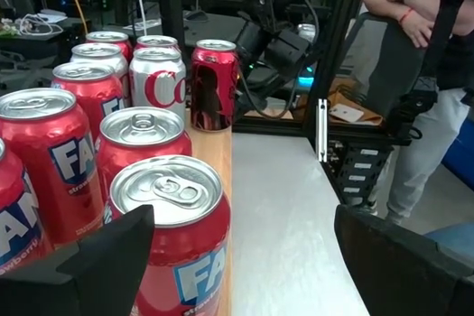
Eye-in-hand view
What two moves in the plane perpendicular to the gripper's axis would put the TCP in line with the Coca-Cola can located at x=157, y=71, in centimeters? left by 7.5, up by 4.3
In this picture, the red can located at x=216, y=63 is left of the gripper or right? left
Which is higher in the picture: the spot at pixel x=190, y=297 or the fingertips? the fingertips
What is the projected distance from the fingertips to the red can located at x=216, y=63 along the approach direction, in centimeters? 30.5
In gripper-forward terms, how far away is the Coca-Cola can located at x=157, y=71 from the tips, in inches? 9.4
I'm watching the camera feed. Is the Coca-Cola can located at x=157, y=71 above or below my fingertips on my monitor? above
